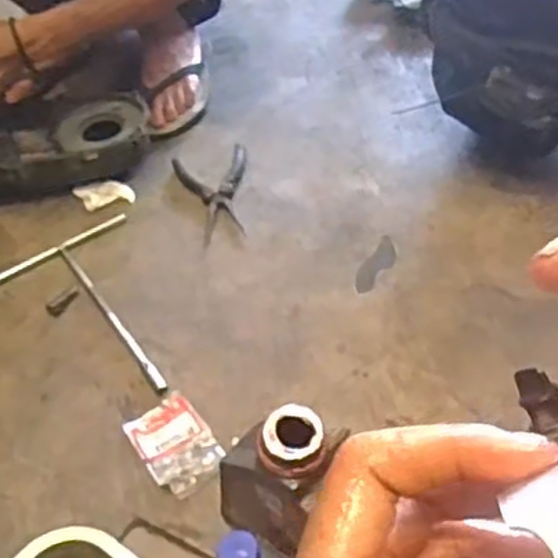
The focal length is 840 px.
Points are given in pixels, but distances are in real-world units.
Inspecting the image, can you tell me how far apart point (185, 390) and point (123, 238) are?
11.43 inches

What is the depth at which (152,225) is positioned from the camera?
3.889 feet

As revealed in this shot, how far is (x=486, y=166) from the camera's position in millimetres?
1195

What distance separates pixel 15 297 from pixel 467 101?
2.180 ft

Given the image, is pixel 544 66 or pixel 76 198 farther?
pixel 76 198

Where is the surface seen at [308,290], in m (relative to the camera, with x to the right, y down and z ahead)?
(0.038, 0.015, 1.076)

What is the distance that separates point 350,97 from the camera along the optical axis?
4.510ft

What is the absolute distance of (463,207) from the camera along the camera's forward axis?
1.141 m

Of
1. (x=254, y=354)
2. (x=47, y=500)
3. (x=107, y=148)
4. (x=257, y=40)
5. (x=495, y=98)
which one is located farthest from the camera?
(x=257, y=40)

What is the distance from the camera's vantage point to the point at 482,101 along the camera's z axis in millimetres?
1139

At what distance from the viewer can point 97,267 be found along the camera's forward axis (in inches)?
44.49

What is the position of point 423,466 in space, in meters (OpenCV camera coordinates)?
(0.033, 0.043, 0.192)

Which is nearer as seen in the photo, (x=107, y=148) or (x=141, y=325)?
(x=141, y=325)

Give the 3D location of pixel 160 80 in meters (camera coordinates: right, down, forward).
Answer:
(-0.192, -0.322, 1.385)

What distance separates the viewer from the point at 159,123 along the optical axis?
133.5 centimetres

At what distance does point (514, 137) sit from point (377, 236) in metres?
0.228

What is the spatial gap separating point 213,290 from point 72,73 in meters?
0.596

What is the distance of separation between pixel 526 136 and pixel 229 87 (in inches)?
20.53

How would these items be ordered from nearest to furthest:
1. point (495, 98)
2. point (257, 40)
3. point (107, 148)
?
point (495, 98) < point (107, 148) < point (257, 40)

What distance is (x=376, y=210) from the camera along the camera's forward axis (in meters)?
1.160

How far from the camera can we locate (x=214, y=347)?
1019 millimetres

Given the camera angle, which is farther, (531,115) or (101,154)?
(101,154)

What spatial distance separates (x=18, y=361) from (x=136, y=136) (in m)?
0.398
